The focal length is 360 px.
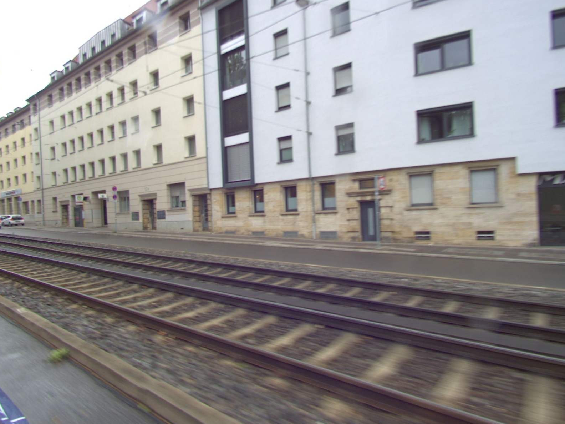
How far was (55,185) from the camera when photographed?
1645 inches

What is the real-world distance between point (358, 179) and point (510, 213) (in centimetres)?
675

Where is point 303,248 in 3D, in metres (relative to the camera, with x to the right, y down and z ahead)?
(0.98, 1.70, 17.12)

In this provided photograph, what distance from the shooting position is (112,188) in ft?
109

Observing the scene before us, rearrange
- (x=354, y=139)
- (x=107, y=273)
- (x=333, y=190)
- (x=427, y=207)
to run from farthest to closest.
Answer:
(x=333, y=190) > (x=354, y=139) > (x=427, y=207) > (x=107, y=273)

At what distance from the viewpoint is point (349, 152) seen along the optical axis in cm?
1889

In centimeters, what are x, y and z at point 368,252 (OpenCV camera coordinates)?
(363, 167, 1520)

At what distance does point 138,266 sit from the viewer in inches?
498

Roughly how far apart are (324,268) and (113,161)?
2966 cm

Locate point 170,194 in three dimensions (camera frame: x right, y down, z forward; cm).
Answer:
(-902, -139, 2838)

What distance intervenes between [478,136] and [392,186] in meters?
4.14

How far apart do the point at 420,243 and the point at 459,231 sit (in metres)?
1.75

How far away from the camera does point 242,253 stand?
52.7 feet

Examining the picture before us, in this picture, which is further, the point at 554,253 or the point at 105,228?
the point at 105,228

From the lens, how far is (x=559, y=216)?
67.6 feet

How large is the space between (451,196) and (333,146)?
6240 mm

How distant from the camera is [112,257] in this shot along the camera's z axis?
14.8m

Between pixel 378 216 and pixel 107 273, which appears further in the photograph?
pixel 378 216

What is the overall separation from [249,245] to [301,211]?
12.2ft

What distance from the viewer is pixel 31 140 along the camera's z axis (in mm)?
53244

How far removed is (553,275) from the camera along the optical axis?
374 inches

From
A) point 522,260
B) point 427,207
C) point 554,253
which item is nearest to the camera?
point 522,260

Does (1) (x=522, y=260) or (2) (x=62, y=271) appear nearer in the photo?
(2) (x=62, y=271)
